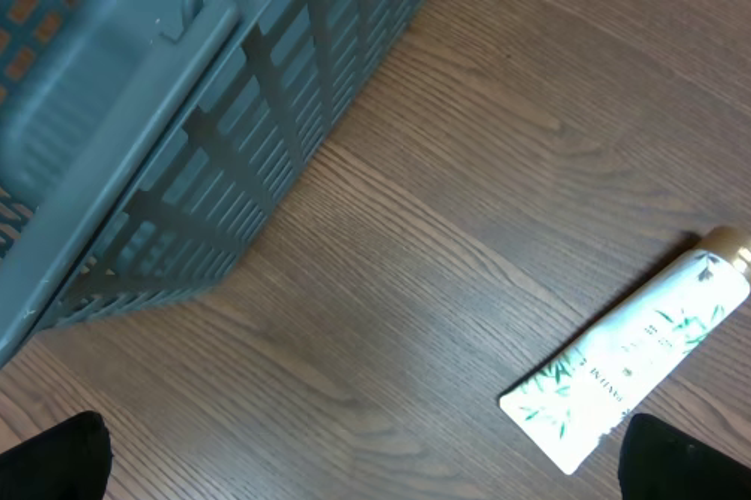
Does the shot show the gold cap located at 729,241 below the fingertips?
no

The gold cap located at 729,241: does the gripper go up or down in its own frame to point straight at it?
down

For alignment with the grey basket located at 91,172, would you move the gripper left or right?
left

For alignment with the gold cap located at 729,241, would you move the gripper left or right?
right

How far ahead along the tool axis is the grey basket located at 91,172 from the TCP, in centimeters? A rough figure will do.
roughly 7 cm

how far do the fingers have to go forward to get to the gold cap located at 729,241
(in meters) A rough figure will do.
roughly 0.25 m

